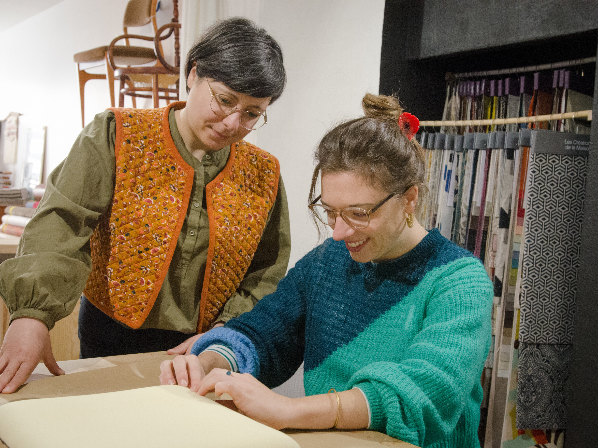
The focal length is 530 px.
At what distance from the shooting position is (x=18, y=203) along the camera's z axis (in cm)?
618

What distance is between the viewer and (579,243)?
1.75 meters

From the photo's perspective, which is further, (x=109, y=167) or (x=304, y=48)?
(x=304, y=48)

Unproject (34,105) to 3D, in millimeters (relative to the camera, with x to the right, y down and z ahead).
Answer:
(-3700, -1662, 7351)

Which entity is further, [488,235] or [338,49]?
[338,49]

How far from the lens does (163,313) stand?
4.20 ft

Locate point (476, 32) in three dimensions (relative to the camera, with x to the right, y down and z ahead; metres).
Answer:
(0.64, -0.69, 1.89)

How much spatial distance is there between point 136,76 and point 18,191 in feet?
10.2

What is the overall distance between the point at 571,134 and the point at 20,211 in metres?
5.44

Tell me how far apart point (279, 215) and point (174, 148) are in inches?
14.0

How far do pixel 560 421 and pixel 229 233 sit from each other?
1.29 metres

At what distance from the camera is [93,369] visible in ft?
3.57

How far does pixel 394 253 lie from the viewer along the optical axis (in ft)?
3.76

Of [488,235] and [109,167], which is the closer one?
[109,167]

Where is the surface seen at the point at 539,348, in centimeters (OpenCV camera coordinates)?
(79, 41, 173)

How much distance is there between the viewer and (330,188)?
107 cm

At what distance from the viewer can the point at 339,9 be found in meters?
2.26

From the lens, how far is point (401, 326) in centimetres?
107

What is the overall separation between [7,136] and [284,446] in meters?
8.87

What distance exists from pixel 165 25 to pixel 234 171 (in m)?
2.45

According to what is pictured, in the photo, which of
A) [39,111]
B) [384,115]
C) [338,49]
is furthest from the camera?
[39,111]

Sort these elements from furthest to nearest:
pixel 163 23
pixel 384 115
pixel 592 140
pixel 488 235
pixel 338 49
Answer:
pixel 163 23, pixel 338 49, pixel 488 235, pixel 592 140, pixel 384 115

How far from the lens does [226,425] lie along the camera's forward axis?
27.9 inches
